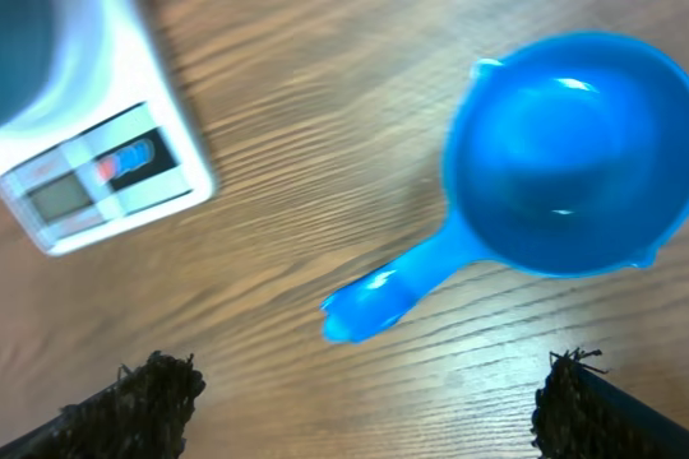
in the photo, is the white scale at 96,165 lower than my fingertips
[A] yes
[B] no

[B] no

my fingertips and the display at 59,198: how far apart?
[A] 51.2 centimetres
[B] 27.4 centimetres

[B] 27.4 centimetres

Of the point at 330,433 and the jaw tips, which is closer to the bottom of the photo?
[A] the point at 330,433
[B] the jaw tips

[A] the point at 330,433

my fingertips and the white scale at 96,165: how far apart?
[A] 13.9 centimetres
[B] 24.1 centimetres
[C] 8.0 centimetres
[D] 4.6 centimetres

[B] 24.1 centimetres

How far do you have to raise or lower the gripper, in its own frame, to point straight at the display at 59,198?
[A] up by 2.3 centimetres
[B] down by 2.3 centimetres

[B] down by 2.3 centimetres

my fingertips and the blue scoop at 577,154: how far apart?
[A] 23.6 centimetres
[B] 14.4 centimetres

[B] 14.4 centimetres

